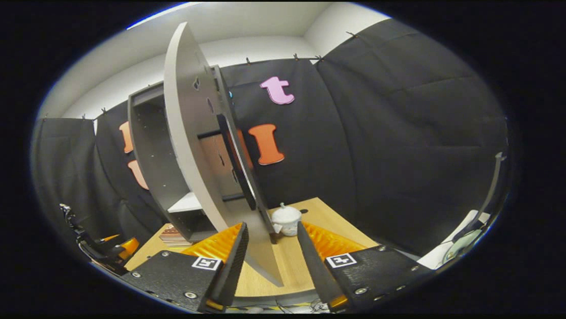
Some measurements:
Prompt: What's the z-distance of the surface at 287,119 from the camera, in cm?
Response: The depth of the surface at 287,119 is 113.9cm.

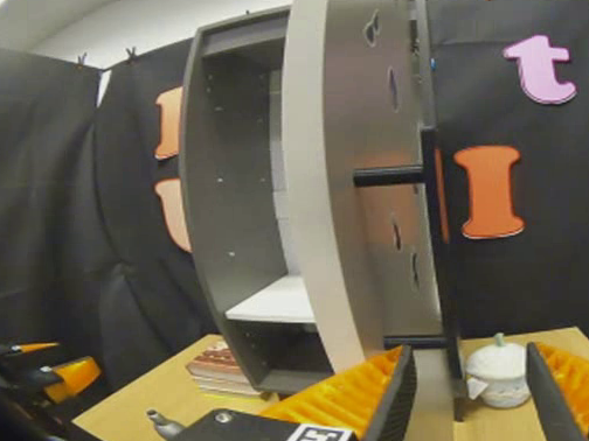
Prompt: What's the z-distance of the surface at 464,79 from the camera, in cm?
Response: The depth of the surface at 464,79 is 94.6cm.

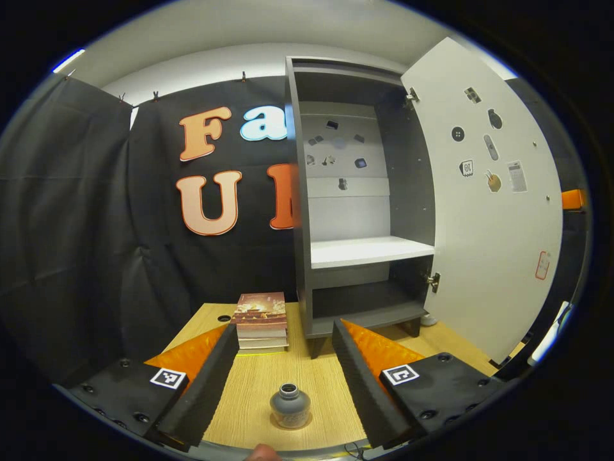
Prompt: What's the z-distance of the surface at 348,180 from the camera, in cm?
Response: The depth of the surface at 348,180 is 74.9cm.

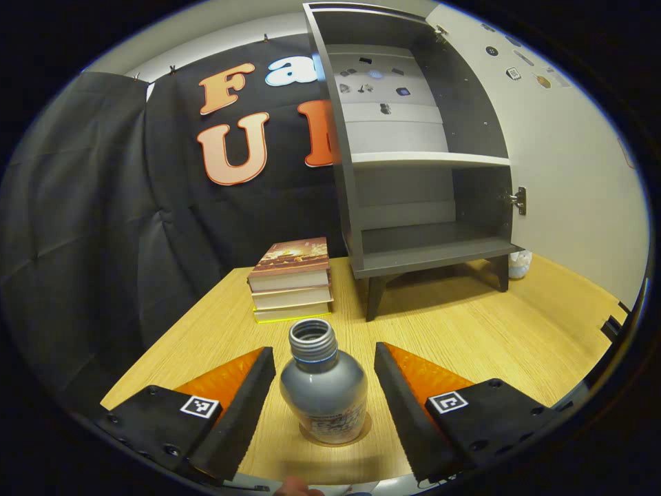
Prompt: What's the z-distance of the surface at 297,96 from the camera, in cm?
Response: The depth of the surface at 297,96 is 70.4cm.

